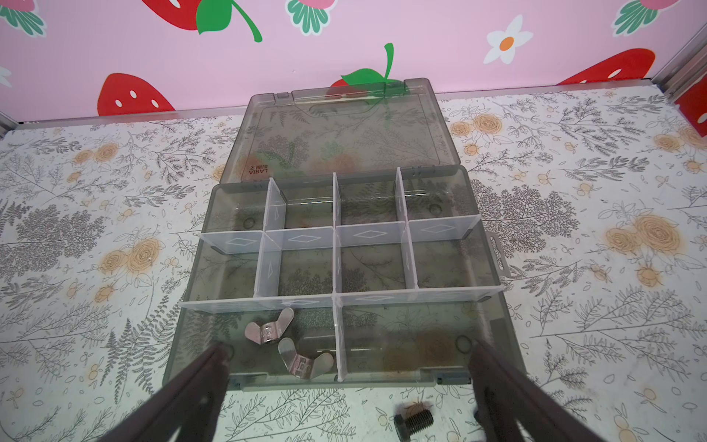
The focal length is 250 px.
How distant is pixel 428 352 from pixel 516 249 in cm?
14.9

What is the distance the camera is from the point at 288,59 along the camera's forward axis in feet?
1.287

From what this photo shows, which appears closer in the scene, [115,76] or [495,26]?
[495,26]

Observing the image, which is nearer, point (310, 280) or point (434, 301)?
point (434, 301)

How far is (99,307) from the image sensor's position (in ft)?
0.969

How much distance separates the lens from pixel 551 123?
358 millimetres

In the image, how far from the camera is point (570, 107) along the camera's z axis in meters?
0.370

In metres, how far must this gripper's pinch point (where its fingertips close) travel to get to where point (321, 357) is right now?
0.168

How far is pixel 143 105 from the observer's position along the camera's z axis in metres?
0.466

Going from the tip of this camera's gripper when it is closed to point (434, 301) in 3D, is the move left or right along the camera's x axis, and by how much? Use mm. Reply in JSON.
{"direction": "right", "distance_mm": 89}

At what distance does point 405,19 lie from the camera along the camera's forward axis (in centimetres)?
34.5

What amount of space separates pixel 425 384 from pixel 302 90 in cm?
42.1

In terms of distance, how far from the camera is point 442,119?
0.344 metres

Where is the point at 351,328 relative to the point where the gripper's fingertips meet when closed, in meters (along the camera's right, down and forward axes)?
(0.003, 0.060, 0.164)

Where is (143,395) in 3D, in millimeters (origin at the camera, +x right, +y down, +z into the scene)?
(-208, 170, 250)

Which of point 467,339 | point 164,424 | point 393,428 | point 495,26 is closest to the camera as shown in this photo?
point 164,424

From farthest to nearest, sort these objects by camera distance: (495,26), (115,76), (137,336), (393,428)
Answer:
(115,76) → (495,26) → (137,336) → (393,428)

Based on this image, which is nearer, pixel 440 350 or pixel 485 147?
pixel 440 350

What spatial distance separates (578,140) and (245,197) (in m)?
0.456

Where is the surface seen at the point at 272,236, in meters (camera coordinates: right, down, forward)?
(-0.080, 0.021, 0.261)

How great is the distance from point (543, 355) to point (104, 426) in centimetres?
42.8

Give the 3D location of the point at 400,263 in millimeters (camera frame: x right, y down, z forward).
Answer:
(58, 52, 284)

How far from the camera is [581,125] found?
0.353 metres

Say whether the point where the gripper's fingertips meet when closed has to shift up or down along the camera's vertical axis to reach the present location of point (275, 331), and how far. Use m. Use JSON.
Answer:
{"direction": "down", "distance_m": 0.058}

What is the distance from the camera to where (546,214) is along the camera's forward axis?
298mm

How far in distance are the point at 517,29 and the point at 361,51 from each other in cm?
22.3

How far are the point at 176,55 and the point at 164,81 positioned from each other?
0.202ft
